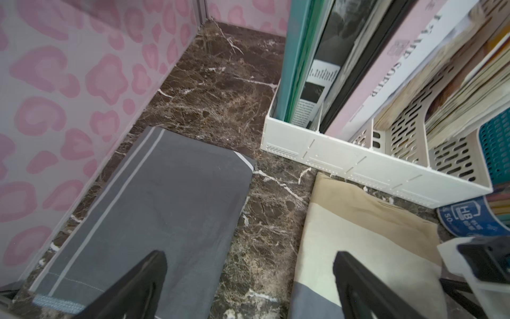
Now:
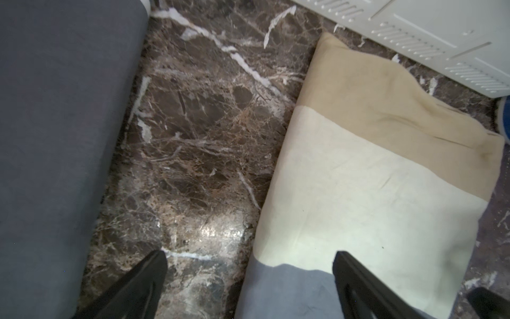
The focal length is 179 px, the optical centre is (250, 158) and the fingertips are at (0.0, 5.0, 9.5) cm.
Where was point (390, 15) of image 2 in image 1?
[353, 172]
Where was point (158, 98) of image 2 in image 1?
[252, 205]
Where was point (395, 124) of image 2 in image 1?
[362, 213]
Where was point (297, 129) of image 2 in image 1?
[311, 213]
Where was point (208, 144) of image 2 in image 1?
[275, 228]
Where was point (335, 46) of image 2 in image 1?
[324, 177]
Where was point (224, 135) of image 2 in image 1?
[282, 223]
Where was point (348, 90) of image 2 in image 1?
[333, 196]
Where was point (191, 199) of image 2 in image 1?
[266, 258]
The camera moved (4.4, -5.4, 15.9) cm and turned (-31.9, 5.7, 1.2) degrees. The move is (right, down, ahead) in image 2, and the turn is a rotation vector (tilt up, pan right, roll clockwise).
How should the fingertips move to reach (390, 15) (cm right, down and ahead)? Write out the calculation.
Match in image 1: (353, 172)
Lens distortion: small
Without the rotation = (353, 172) rotated by (31.9, -5.7, -1.2) degrees = (340, 65)
Parallax in x = 340 - 390 = -50 px
Pixels from centre = 340 - 250 = 90 px
Depth = (focal length × move right - pixels from centre × move ahead) / parallax = (179 × 4.4 - 90 × 15.9) / (-50) = (787.6 - 1431) / (-50) = -643.4 / (-50) = 12.9 cm
Right of the camera ≈ 10.2 cm
Down from the camera ≈ -9.8 cm
Offset = (right, down, depth) - fingertips = (10.2, -9.8, 12.9) - (0.0, 5.0, 9.5) = (10.2, -14.8, 3.4) cm
Would closing now pinch that exact spot? no
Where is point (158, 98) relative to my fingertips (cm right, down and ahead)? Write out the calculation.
Match in image 1: (252, 205)
Lens distortion: small
Without the rotation = (252, 205) rotated by (31.9, -5.7, -1.2) degrees = (234, 103)
Parallax in x = 234 - 158 = 76 px
Pixels from centre = 234 - 250 = -16 px
Depth = (focal length × move right - pixels from centre × move ahead) / parallax = (179 × 4.4 - (-16) × 15.9) / 76 = (787.6 - (-254.4)) / 76 = 1042 / 76 = 13.7 cm
Right of the camera ≈ -7.0 cm
Down from the camera ≈ -4.3 cm
Offset = (right, down, depth) - fingertips = (-7.0, -4.3, 13.7) - (0.0, 5.0, 9.5) = (-7.0, -9.3, 4.2) cm
Would closing now pinch that exact spot? no
